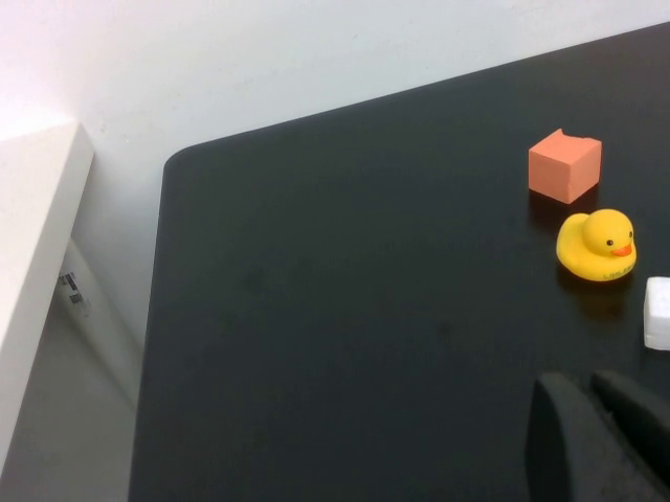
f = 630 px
- How distant is the point at column 176, row 390 from the point at column 137, row 202 in millimetres? A rough figure will do. Number only.
= 413
- Depth-wise, which is further back, the point at column 453, row 259 or the point at column 259, row 431?
= point at column 453, row 259
- quick q: the point at column 137, row 202 farther from cam than the point at column 176, row 390? Return a boolean.
= true
- Is it the case that the point at column 507, row 481 lies farther from the camera than the point at column 172, row 430? Return a boolean.
= false
